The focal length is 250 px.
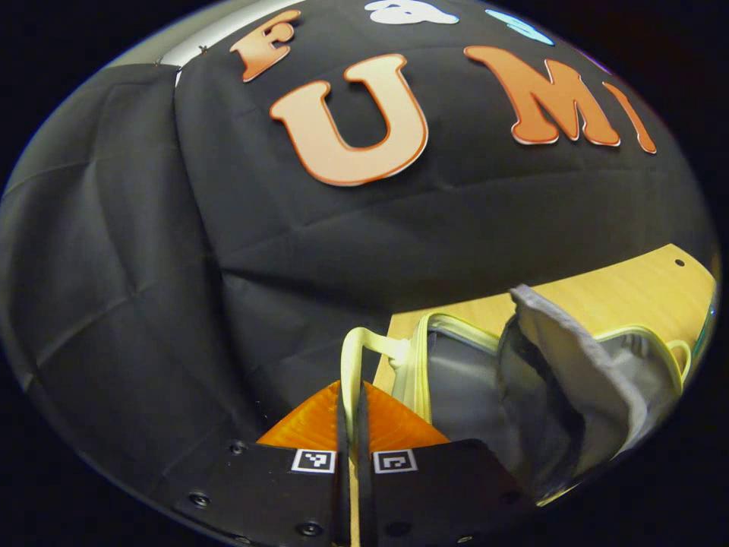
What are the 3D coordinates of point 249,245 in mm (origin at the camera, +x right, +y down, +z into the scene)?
(-292, -82, 568)

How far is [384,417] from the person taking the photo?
0.095 m

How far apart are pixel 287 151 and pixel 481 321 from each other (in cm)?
64.4

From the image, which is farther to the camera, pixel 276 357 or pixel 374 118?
pixel 276 357

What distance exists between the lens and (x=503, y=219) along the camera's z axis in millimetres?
457

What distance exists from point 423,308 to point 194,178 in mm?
746

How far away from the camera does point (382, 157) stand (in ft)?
1.446

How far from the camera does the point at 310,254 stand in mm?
581

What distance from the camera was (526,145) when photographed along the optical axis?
35.1 cm

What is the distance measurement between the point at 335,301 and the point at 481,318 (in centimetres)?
38.6

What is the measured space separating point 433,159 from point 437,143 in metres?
0.040

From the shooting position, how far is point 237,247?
567 mm

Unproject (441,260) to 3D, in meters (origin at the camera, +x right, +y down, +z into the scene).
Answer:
(0.179, -0.033, 0.544)

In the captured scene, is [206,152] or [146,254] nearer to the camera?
[146,254]

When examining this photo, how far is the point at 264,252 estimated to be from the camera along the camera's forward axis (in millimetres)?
575

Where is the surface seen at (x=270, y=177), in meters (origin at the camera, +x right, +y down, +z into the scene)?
(-0.220, -0.261, 0.507)

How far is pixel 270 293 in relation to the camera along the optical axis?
625 mm

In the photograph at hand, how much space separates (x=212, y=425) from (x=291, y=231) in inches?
22.92

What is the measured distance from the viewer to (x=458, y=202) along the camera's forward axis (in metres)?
0.463

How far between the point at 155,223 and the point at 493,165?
76.0cm

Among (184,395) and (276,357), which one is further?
(276,357)
